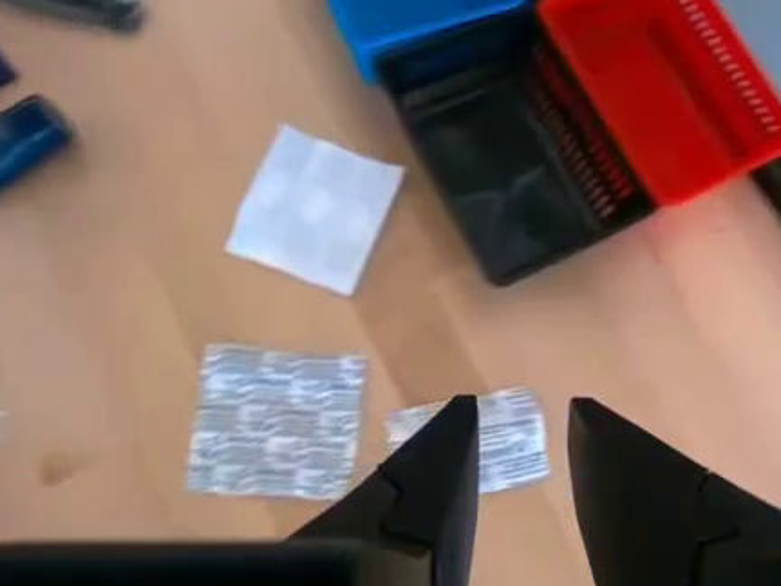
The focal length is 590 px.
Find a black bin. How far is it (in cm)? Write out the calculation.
Position in the image: (505, 172)
Endpoints: (435, 178), (584, 97)
Size in pixels = √((584 - 435)² + (178 - 97)²) = 170 px
Physical size ≈ 10.4 cm
Distance from the camera = focal length × physical size / size in pixels = 590 × 10.4 / 170 = 36.1 cm
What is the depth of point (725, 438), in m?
0.36
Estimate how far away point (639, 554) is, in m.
0.07
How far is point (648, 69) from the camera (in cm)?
41.9
